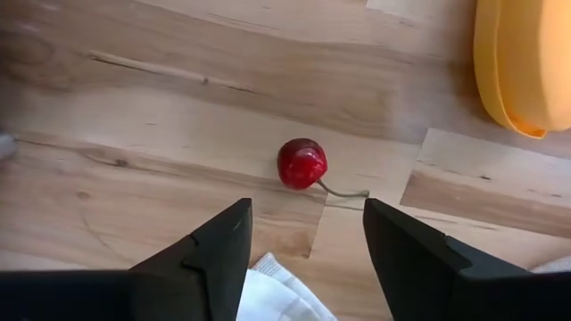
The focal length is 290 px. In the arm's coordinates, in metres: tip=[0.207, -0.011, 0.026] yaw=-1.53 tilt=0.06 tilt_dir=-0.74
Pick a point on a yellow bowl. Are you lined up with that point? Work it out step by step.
Yellow bowl: at (522, 62)
Going straight down, the gripper lands at: (306, 184)
Offset right in the picture ≈ 0.081 m
Offset up in the picture ≈ 0.054 m
Picture right, in the arm's axes = (cos(yaw), sin(yaw)) = (cos(-1.53), sin(-1.53)) = (0.041, -0.999)
Picture up, in the arm's axes = (-sin(yaw), cos(yaw)) = (0.999, 0.041)
Move = offset right × picture right + offset up × picture up = 0.081 × (0.041, -0.999) + 0.054 × (0.999, 0.041) = (0.057, -0.079) m
Target = tip + move = (0.207, -0.011) + (0.057, -0.079) = (0.264, -0.090) m
Distance to move = √(0.057² + (-0.079)²) = 0.097 m
Lined up (within 0.02 m)? 0.097 ≥ 0.02, so no
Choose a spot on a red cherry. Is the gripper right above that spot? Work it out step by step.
Red cherry: at (302, 162)
Going straight down, the gripper lands at: (306, 184)
Offset right in the picture ≈ -0.002 m
Offset up in the picture ≈ 0.011 m
Picture right, in the arm's axes = (cos(yaw), sin(yaw)) = (cos(-1.53), sin(-1.53)) = (0.041, -0.999)
Picture up, in the arm's axes = (-sin(yaw), cos(yaw)) = (0.999, 0.041)
Move = offset right × picture right + offset up × picture up = -0.002 × (0.041, -0.999) + 0.011 × (0.999, 0.041) = (0.011, 0.002) m
Target = tip + move = (0.207, -0.011) + (0.011, 0.002) = (0.218, -0.009) m
Distance to move = √(0.011² + 0.002²) = 0.011 m
Lined up (within 0.02 m)? 0.011 < 0.02, so yes
